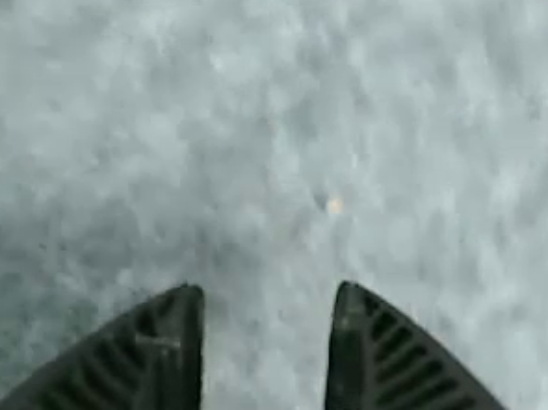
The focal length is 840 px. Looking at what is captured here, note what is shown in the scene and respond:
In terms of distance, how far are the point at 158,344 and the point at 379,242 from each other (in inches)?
2.34

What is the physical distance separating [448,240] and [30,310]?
0.278ft

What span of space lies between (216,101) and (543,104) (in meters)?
0.060

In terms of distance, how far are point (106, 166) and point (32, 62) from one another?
0.026 m

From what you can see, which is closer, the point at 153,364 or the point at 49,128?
the point at 153,364

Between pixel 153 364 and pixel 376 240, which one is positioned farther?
pixel 376 240

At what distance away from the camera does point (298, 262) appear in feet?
0.529

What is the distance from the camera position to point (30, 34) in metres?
0.167

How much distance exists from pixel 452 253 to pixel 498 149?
2.1cm

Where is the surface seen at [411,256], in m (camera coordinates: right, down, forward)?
(0.026, 0.010, 0.157)

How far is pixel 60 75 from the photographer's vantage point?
16.6cm

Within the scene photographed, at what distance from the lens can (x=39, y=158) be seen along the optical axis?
16.9 centimetres

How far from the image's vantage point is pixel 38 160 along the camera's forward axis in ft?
0.553

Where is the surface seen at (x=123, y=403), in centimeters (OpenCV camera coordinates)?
(-1.8, 2.4, 10.3)

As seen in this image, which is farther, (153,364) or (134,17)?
(134,17)

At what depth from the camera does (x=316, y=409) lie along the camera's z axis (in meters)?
0.163

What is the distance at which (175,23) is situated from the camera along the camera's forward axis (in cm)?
16.1

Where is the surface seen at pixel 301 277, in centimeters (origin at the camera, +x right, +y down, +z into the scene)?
(0.5, 1.4, 16.2)

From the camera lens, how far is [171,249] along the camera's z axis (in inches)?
6.51

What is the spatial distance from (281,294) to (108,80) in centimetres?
5.4

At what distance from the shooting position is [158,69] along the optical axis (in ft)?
0.533
